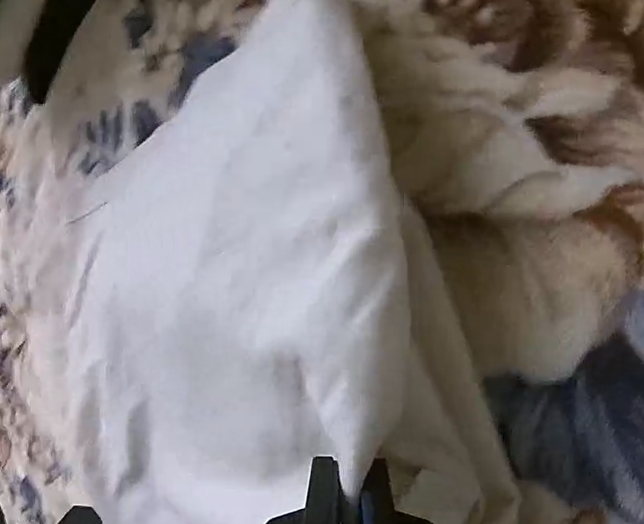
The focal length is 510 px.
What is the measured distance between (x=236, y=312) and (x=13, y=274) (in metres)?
0.389

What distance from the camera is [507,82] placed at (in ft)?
0.500

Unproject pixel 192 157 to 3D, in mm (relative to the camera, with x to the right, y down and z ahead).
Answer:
(-56, -46, 216)

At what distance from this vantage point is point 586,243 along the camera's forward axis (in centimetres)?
13.6

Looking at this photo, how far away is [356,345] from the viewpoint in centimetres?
13.2

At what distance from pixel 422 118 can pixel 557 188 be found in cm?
5.4

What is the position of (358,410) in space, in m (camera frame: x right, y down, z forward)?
(0.009, 0.037, 0.125)

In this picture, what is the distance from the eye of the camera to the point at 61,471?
404mm

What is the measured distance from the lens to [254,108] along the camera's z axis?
18.5cm

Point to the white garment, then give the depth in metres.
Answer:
[235,309], 0.176 metres

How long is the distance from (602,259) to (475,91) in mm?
69

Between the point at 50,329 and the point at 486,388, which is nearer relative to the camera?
the point at 486,388

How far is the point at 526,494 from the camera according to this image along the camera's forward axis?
145 mm

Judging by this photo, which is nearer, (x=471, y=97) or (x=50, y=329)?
(x=471, y=97)

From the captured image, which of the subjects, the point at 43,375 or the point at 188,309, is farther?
the point at 43,375

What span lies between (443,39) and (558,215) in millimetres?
75

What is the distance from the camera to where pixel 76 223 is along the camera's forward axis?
1.124 feet

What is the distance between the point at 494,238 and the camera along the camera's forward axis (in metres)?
0.156
